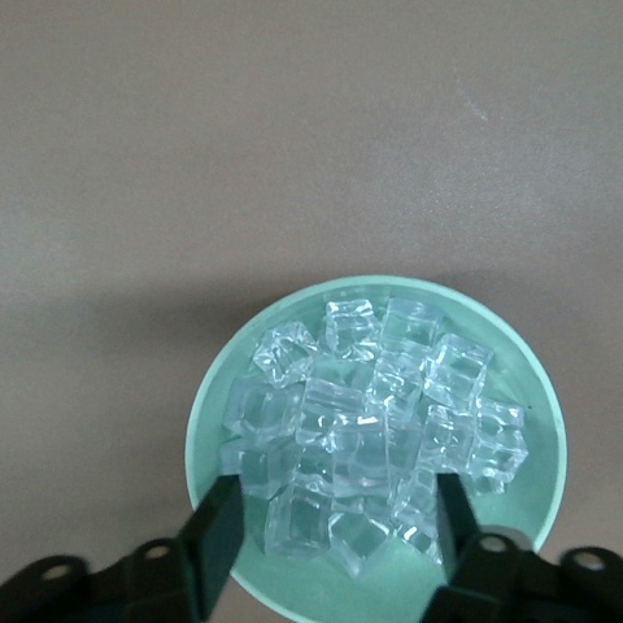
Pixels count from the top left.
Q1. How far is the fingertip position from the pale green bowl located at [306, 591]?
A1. Something like 57mm.

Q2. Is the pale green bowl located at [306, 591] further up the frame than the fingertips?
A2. No.

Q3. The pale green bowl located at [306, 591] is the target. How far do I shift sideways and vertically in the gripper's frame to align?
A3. Shift 14mm to the left and 50mm down.

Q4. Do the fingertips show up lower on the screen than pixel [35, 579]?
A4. No.

